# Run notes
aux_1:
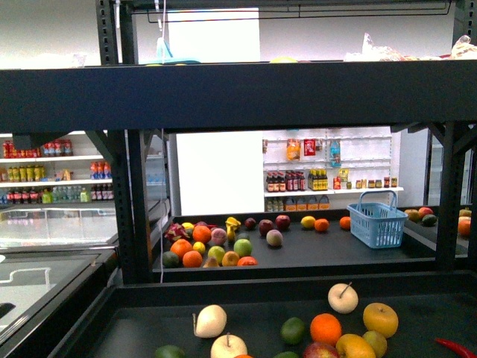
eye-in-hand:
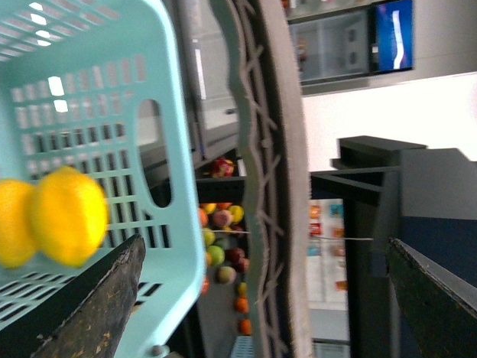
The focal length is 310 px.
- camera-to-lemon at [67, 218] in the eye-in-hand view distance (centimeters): 28
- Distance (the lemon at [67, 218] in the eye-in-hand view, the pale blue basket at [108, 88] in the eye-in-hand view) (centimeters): 14
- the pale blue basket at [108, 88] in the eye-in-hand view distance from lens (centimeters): 31
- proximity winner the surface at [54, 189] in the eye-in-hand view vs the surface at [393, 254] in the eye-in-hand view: surface at [393, 254] in the eye-in-hand view
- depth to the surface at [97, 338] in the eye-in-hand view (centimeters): 7
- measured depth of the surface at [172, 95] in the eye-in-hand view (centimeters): 30
